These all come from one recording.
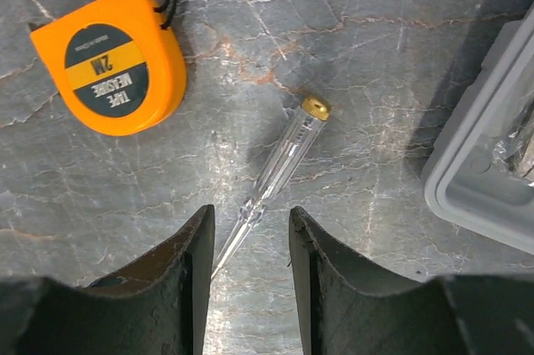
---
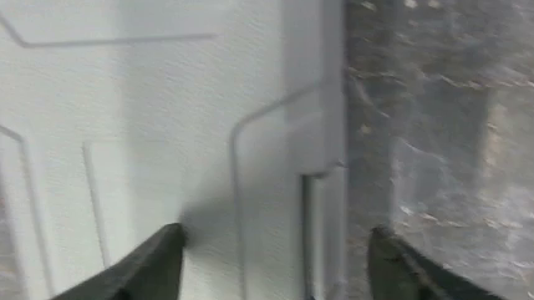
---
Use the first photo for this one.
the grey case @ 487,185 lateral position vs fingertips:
10.5 cm to the right
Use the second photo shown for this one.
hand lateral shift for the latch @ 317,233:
1.3 cm to the right
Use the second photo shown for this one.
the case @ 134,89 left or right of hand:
left
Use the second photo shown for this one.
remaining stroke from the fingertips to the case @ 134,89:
2.9 cm
